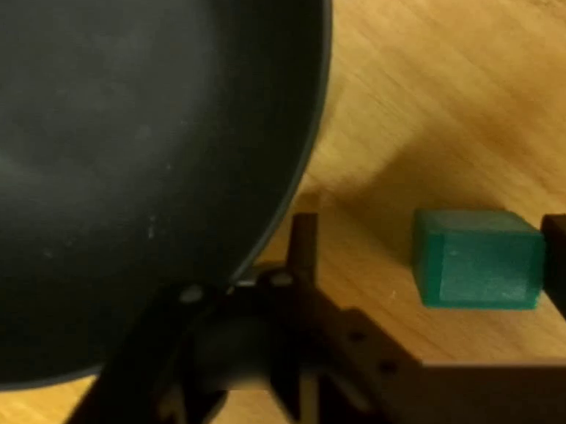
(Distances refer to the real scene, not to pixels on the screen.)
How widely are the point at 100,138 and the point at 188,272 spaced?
6.3 centimetres

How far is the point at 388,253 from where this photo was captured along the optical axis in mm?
189

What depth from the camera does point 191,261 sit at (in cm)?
15.9

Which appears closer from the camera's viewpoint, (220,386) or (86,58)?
(220,386)

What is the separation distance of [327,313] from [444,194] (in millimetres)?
97

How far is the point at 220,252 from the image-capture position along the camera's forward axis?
15.0cm

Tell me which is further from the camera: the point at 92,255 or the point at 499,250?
the point at 92,255

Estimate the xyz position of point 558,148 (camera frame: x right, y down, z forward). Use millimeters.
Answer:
(93, -22, 174)

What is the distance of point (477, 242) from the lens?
0.147m

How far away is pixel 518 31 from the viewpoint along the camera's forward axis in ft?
0.550

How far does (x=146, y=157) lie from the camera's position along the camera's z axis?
0.189 m

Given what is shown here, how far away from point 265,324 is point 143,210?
0.088 meters

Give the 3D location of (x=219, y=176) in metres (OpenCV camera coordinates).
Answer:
(-0.019, -0.011, 0.169)

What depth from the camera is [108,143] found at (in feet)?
0.621

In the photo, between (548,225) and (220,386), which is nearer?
(220,386)

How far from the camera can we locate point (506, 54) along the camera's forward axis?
6.68 inches

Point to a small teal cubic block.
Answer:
(483, 265)
